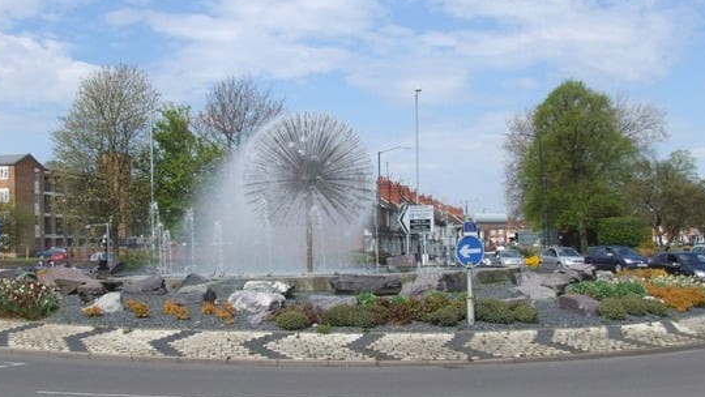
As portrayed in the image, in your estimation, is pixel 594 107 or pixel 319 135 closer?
pixel 319 135

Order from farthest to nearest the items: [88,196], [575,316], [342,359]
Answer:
[88,196] → [575,316] → [342,359]

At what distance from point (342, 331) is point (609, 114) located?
64845 mm

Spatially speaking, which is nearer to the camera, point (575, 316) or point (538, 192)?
point (575, 316)

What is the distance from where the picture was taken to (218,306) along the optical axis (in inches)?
803

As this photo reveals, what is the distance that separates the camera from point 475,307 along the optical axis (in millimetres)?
18758

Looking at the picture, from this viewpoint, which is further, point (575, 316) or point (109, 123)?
point (109, 123)

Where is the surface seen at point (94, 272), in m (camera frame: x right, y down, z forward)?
(-12.29, 3.52, 41.55)

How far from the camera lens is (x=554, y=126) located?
258 feet

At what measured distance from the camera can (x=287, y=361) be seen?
15.4 meters

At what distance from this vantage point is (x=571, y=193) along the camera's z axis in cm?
7695

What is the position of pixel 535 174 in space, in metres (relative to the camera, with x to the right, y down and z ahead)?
(16.66, -2.20, 80.40)

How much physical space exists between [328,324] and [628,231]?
61.6 m

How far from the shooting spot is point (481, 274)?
96.3 feet

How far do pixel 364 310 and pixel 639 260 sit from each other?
30.6 metres

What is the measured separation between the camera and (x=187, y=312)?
19.4 m

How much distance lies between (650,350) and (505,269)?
14.1 m

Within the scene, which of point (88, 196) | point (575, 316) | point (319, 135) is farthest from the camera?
point (88, 196)

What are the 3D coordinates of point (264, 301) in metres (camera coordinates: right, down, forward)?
(-1.95, 2.26, 19.40)

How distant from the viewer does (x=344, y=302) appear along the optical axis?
64.2ft

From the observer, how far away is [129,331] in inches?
712

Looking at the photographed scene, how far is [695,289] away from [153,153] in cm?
4264

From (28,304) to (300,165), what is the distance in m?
12.6
